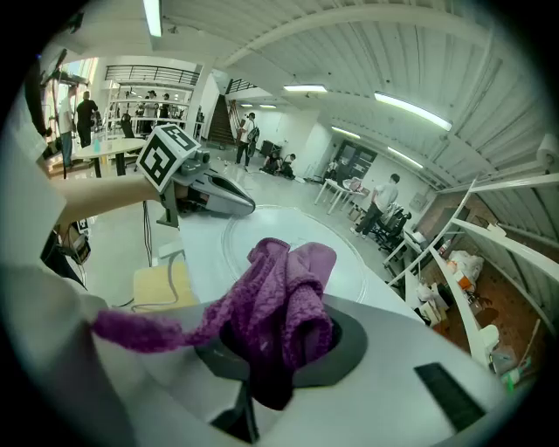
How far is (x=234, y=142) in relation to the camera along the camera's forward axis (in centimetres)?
546.5

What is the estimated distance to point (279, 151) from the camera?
5.110m

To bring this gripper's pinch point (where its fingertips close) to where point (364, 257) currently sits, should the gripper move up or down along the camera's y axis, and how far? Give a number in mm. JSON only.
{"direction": "down", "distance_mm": 616}

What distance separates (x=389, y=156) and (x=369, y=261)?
4.754m

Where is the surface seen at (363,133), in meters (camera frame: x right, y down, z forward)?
(2.854, -3.224, 3.657)

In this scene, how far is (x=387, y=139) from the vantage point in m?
3.187

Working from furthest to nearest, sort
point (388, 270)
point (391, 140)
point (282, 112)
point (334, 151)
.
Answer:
1. point (334, 151)
2. point (282, 112)
3. point (391, 140)
4. point (388, 270)

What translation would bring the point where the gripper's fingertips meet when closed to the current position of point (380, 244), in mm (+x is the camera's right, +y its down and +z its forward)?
(2798, 532, 3139)

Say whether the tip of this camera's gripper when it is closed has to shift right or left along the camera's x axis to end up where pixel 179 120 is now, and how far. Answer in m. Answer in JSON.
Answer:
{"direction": "left", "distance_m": 2.800}

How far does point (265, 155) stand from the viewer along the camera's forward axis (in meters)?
5.173

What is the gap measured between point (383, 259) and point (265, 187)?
134.70 inches

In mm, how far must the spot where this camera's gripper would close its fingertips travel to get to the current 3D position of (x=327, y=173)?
6841

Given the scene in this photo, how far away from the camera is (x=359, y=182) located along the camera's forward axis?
140.77 inches

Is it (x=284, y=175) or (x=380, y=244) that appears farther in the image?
(x=284, y=175)

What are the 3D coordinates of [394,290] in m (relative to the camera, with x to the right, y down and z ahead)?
(1.924, 1.137, 1.724)

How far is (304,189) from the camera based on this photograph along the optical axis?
4532 mm

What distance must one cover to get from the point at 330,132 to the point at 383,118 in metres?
2.752

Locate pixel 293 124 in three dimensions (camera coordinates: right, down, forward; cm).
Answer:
(44.7, -401.6, 452.6)

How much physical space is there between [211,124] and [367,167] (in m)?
7.295

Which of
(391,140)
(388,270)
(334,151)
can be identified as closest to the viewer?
(388,270)

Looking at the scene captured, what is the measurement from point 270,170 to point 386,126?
3.938 m

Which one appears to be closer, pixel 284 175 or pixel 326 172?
pixel 284 175

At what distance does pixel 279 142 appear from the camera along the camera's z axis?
5126mm

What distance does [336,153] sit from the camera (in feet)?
19.035

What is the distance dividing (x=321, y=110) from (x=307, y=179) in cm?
288.4

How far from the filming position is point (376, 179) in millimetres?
4933
